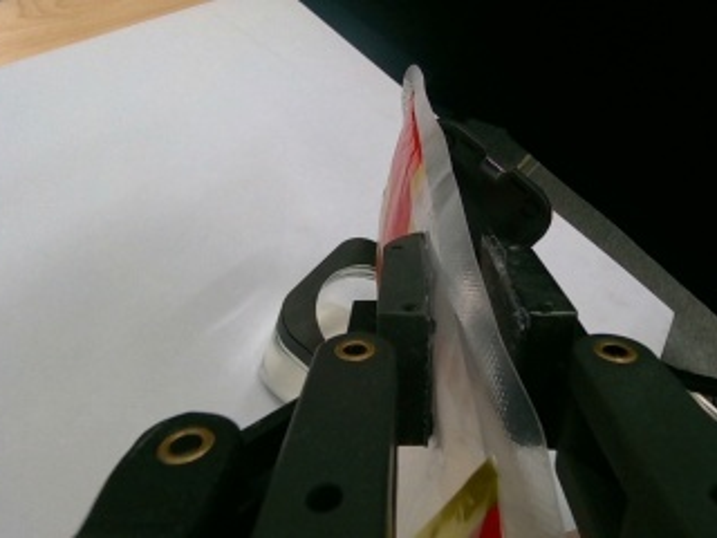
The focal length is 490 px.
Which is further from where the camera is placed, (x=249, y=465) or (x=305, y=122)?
(x=305, y=122)

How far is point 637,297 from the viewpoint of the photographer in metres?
0.421

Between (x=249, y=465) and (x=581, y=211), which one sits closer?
(x=249, y=465)

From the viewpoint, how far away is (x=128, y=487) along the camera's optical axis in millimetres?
56

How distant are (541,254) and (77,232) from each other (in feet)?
1.121

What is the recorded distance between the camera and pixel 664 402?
0.060m

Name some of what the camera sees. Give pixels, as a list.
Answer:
- packet [440, 191]

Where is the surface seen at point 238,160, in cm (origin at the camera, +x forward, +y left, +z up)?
(36.4, 8.6, 8.0)

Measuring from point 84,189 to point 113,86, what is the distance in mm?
94

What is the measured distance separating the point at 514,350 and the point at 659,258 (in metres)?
1.400

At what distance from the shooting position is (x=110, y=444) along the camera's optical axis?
0.252 m

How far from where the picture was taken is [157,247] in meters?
0.312

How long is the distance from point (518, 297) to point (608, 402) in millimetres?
25

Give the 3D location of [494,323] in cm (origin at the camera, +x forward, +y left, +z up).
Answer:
(8.5, -2.4, -1.0)

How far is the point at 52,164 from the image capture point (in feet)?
1.046

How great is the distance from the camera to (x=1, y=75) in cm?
34.0

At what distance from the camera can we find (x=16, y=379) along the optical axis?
25.5cm

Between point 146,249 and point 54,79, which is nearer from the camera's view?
point 146,249
